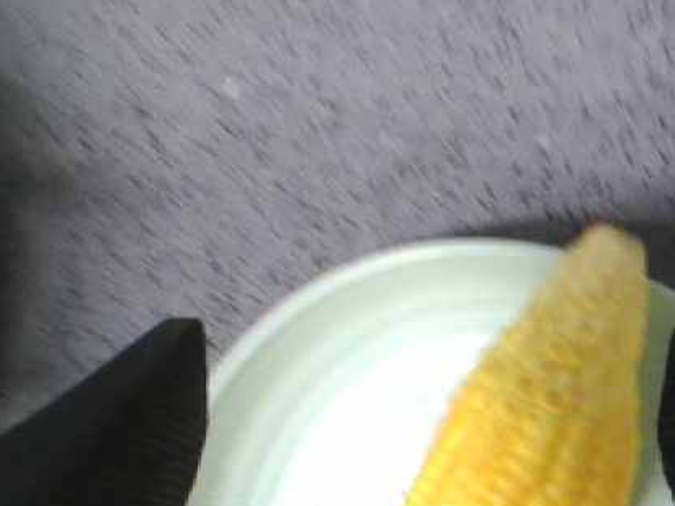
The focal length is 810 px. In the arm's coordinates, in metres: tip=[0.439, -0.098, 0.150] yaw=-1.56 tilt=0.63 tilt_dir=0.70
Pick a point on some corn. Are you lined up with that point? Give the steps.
Corn: at (518, 497)
Spot straight below the gripper: (528, 354)
Offset right in the image: about 0.001 m
Offset up in the image: about -0.025 m
Image right, in the arm's axes = (cos(yaw), sin(yaw)) = (cos(-1.56), sin(-1.56)) = (0.011, -1.000)
Image up, in the arm's axes = (-sin(yaw), cos(yaw)) = (1.000, 0.011)
Move = offset right * image right + offset up * image up = 0.001 * (0.011, -1.000) + (-0.025) * (1.000, 0.011) = (-0.025, -0.001) m
New position = tip + move = (0.439, -0.098) + (-0.025, -0.001) = (0.414, -0.099) m
Length of the move = sqrt((-0.025)^2 + (-0.001)^2) = 0.025 m
Lined up (within 0.02 m)? 0.025 >= 0.02, so no
